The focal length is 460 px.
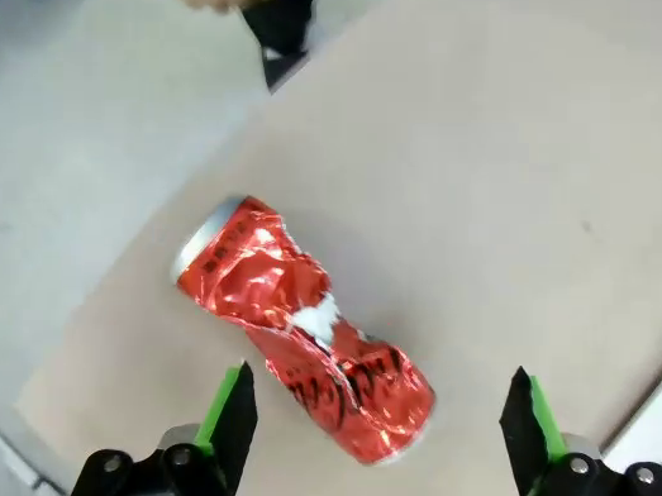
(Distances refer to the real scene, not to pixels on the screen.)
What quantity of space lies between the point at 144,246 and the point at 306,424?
0.413 feet

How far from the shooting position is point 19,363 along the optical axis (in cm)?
106.5

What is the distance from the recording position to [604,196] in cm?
23.6

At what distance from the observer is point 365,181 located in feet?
0.738

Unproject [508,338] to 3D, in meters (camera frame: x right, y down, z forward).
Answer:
(0.098, 0.050, 0.238)

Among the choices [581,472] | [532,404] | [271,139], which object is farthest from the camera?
[271,139]

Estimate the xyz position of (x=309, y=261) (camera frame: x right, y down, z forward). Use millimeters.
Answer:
(-9, 5, 189)

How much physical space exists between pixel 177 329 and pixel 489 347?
0.546 feet

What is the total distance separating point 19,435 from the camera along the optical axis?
1.077 meters

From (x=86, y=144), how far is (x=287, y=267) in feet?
3.572

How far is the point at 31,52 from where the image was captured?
3.307 ft

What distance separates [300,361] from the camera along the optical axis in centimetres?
18.3

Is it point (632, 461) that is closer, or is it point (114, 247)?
point (632, 461)

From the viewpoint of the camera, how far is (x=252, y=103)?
1.061 m

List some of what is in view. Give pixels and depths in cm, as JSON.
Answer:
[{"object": "red can", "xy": [303, 335], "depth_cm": 17.8}]

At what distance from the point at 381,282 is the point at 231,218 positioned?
88mm

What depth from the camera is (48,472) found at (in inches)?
42.94

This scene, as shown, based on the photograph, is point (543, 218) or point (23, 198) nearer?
point (543, 218)
